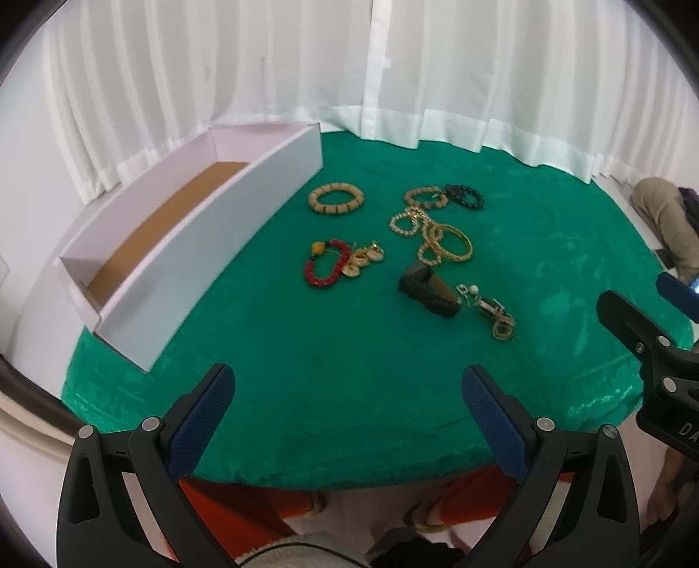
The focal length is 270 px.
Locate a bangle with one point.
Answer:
(455, 243)

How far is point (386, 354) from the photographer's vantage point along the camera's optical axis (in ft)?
0.87

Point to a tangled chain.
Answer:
(498, 317)

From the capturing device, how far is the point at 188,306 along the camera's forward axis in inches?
11.92

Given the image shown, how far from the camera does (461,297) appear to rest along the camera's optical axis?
0.30 m

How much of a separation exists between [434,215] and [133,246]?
0.56 metres

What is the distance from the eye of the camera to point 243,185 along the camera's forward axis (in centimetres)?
33.0

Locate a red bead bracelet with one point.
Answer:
(328, 263)

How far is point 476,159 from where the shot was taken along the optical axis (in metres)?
0.54

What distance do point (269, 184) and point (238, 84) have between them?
1.391ft

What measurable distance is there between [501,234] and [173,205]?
24.96 inches

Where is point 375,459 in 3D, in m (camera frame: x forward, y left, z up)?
(0.199, -0.024, -0.147)

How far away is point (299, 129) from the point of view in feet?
1.47

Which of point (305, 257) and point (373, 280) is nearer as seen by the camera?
point (373, 280)

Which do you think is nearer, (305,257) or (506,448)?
(506,448)

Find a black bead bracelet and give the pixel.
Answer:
(465, 195)

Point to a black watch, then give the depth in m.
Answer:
(430, 294), 0.278 m

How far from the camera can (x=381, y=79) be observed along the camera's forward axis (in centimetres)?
48.8

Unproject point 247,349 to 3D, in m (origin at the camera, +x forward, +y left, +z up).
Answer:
(0.274, 0.108, -0.065)

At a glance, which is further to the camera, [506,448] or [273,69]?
[273,69]

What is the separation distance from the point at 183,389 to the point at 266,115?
2.063 feet

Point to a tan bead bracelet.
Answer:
(335, 199)

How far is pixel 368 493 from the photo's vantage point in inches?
24.65
